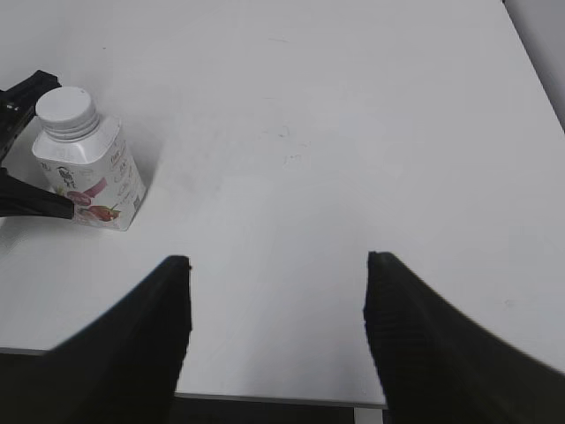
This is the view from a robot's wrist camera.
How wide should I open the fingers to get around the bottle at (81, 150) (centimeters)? That'd be about 6.4 centimeters.
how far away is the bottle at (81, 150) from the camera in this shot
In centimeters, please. Around 30.7 centimeters.
